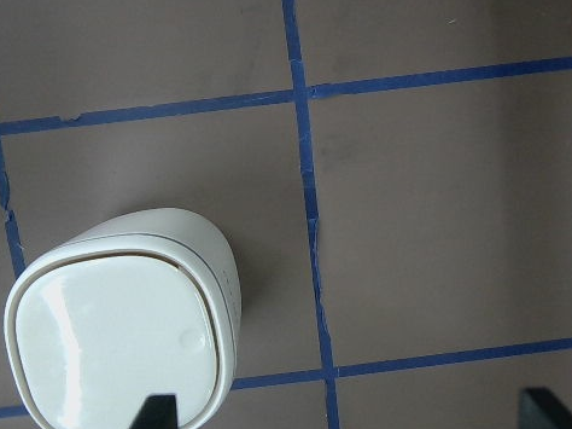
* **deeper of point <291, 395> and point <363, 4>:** point <291, 395>
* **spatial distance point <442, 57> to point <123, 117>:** 25.6 centimeters
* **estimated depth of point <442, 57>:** 43.3 centimeters
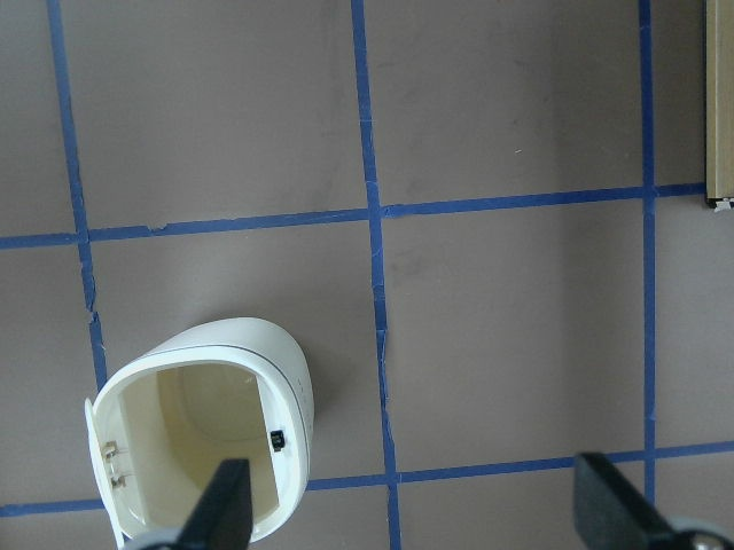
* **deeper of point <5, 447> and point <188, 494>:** point <5, 447>
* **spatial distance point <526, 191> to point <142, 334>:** 34.9 centimeters
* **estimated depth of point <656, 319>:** 47.0 centimeters
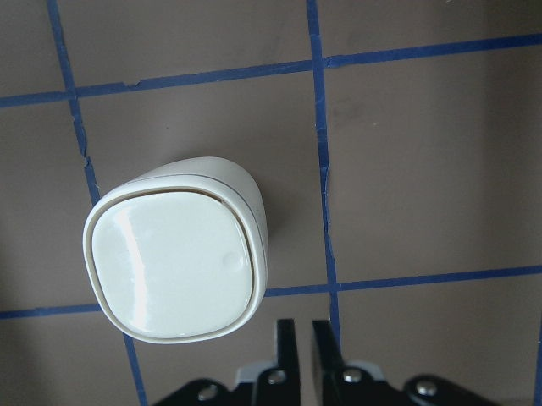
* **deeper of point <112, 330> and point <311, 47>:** point <112, 330>
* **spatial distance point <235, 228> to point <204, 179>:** 4.1 centimeters
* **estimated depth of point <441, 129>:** 38.9 centimeters
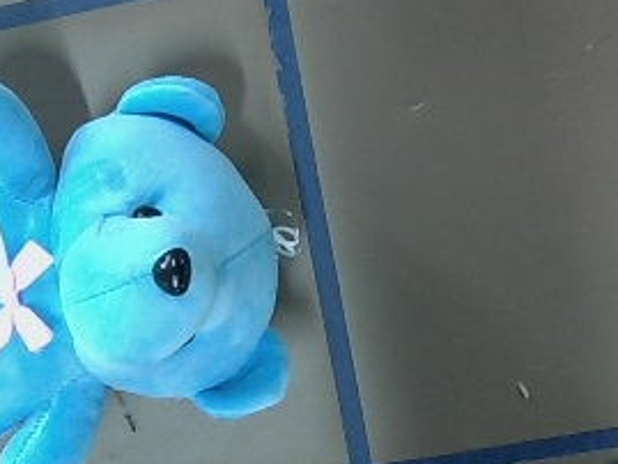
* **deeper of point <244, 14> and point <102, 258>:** point <244, 14>
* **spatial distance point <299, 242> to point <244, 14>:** 10.0 centimeters
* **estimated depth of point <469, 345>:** 47.4 centimeters
